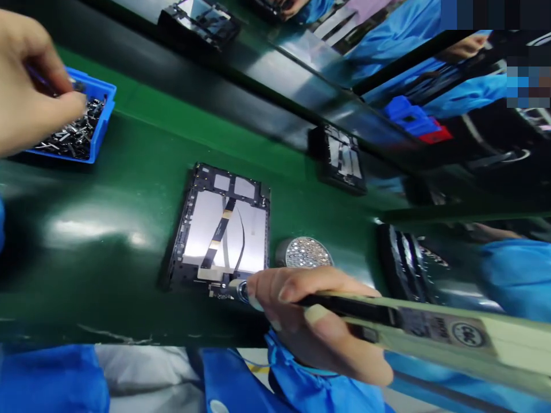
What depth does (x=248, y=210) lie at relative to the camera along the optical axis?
0.311 meters

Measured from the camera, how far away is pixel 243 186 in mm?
323

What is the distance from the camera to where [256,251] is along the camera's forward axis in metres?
0.299

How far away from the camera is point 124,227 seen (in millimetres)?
177

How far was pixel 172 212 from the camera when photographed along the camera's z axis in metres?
0.230

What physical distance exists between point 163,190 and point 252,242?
0.559ft

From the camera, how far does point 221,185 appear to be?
0.286 metres

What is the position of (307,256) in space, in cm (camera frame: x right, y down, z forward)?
(5.1, 11.9, 40.1)

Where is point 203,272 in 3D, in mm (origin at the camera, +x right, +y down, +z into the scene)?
(-78, 111, 218)

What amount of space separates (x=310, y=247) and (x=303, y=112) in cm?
50.8

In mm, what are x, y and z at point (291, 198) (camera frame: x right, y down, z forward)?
(29, -21, 451)

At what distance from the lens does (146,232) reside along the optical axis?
194 mm

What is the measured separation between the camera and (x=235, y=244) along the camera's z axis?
0.932 feet

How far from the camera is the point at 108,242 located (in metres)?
0.160
